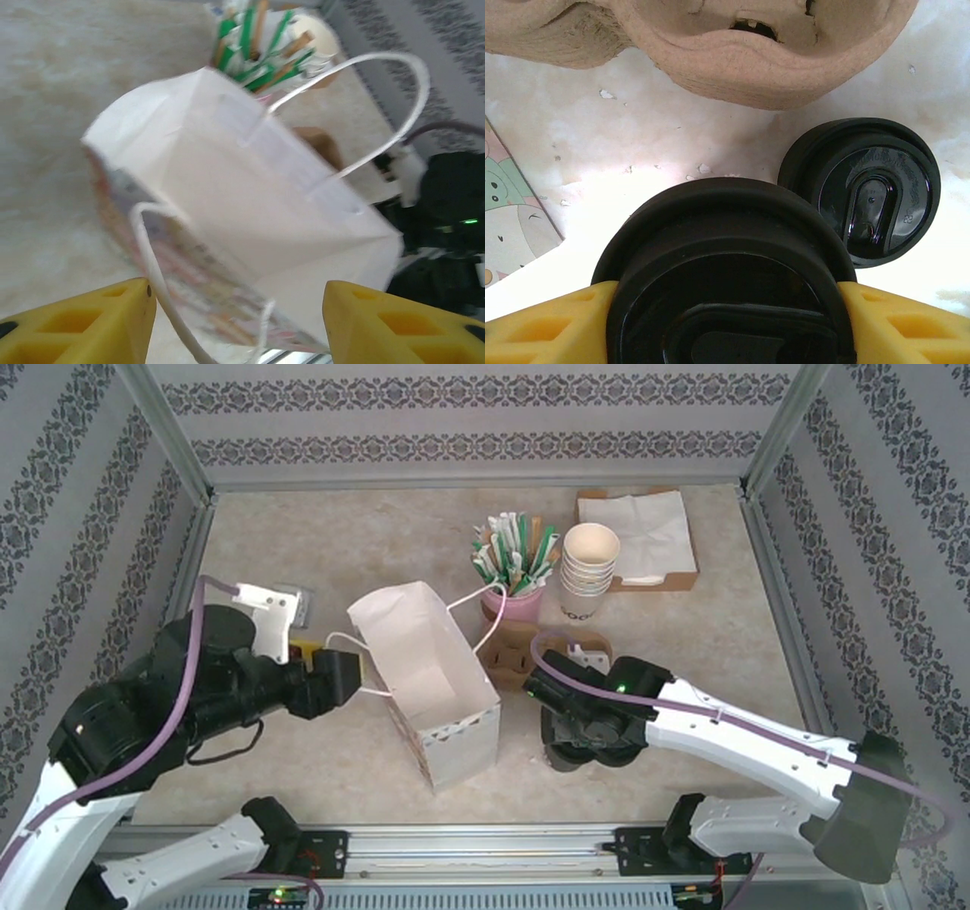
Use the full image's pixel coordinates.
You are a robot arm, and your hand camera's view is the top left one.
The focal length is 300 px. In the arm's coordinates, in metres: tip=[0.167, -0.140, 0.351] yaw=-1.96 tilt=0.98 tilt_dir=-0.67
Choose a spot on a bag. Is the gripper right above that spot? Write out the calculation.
Bag: at (250, 212)
Where the gripper would land: (134, 324)
Offset right in the image: about 0.095 m
Offset up in the image: about 0.114 m
Image right, in the arm's axes = (cos(yaw), sin(yaw)) = (cos(-1.96), sin(-1.96)) = (-0.379, -0.925)
Image up, in the arm's axes = (-sin(yaw), cos(yaw)) = (0.925, -0.379)
Move = offset right * image right + offset up * image up = 0.095 * (-0.379, -0.925) + 0.114 * (0.925, -0.379) = (0.069, -0.131) m
New position = tip + move = (0.167, -0.140) + (0.069, -0.131) = (0.236, -0.271) m
Distance to move = sqrt(0.069^2 + (-0.131)^2) = 0.148 m
Lined up (within 0.02 m)? 0.148 >= 0.02, so no
